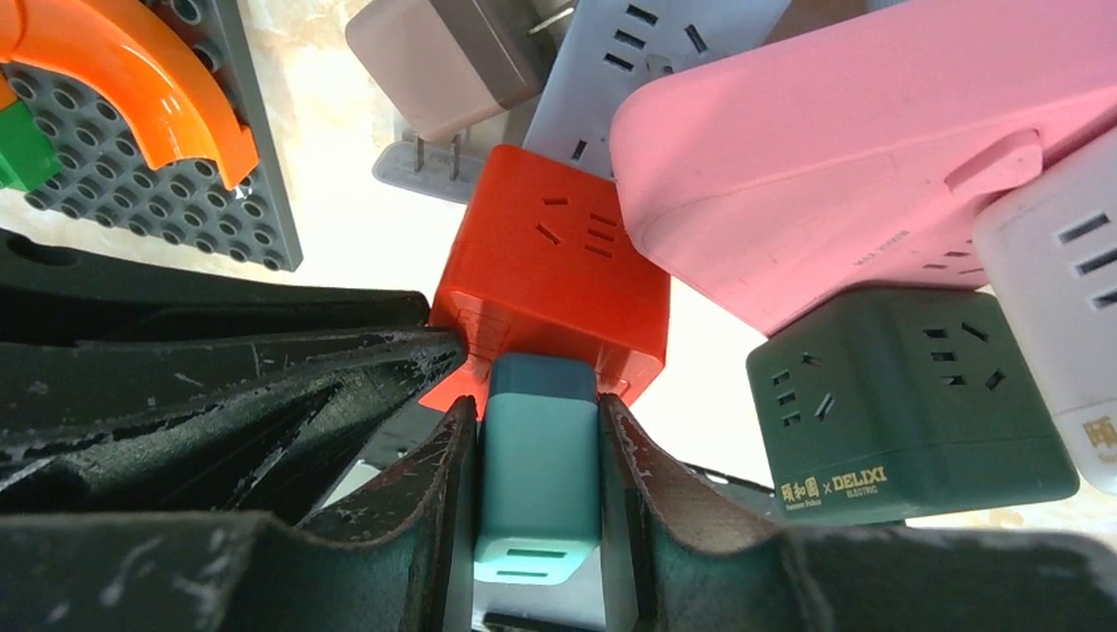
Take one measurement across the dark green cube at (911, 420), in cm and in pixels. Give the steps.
Actual size ≈ 5.3 cm
Endpoints: (895, 288), (924, 514)
Size in the image = √((924 − 895)² + (514 − 288)²) = 228 px
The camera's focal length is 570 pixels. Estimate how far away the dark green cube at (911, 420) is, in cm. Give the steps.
Depth = focal length × actual size / size in the image = 570 × 5.3 / 228 = 13.2 cm
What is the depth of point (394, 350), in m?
0.136
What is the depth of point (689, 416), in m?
0.292
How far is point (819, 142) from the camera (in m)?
0.101
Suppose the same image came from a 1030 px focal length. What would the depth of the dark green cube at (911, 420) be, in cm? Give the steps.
Depth = focal length × actual size / size in the image = 1030 × 5.3 / 228 = 23.9 cm
